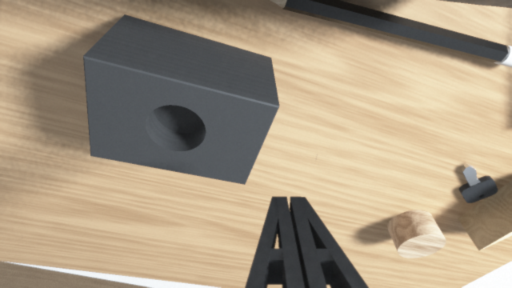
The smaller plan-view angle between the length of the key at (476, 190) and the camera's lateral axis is 50 degrees.
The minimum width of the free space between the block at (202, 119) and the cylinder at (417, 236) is 0.140 m.
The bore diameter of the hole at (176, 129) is 0.022 m.
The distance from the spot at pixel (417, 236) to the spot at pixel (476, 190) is 0.050 m.
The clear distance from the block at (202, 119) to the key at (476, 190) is 0.140 m.
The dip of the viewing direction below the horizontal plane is 49 degrees.
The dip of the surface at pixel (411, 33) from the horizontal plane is 0 degrees.
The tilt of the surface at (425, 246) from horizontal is 0 degrees.
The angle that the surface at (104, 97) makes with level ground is 0 degrees.
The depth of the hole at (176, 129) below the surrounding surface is 0.011 m.
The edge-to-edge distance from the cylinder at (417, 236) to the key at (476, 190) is 0.024 m.
